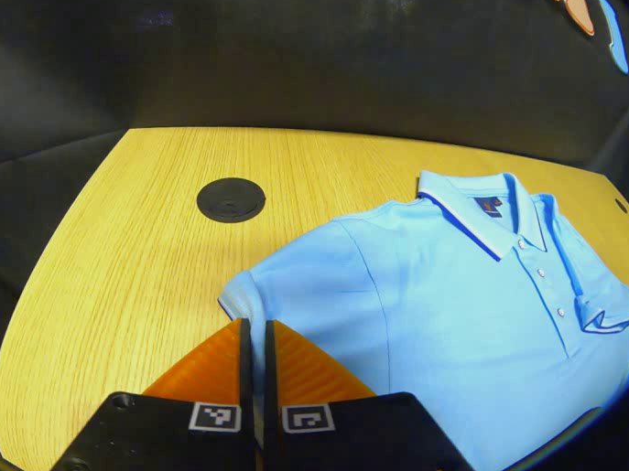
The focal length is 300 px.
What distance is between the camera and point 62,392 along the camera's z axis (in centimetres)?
10.0

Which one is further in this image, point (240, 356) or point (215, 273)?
point (215, 273)

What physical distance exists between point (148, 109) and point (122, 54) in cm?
7.7

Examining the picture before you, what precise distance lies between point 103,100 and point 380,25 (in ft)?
0.96

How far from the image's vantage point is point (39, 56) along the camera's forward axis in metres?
0.13

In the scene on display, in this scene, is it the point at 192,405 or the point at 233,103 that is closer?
the point at 192,405

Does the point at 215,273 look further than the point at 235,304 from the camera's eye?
Yes

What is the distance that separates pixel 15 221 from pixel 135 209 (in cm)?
23.8

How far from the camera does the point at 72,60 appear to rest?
156 millimetres

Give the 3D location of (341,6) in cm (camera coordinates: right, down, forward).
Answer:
(3.9, -23.6, 19.2)

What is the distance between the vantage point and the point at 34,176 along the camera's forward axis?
0.21m

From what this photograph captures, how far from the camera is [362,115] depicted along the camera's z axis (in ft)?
0.97

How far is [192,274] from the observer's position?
18.0 centimetres

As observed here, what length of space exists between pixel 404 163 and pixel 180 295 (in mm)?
266

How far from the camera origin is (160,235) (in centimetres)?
19.5

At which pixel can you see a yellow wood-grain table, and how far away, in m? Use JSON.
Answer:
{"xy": [114, 256], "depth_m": 0.173}

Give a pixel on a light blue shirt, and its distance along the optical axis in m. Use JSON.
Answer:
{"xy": [445, 301], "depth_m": 0.187}

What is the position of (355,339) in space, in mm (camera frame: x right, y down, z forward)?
(25, 67, 156)

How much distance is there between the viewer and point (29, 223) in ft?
0.79
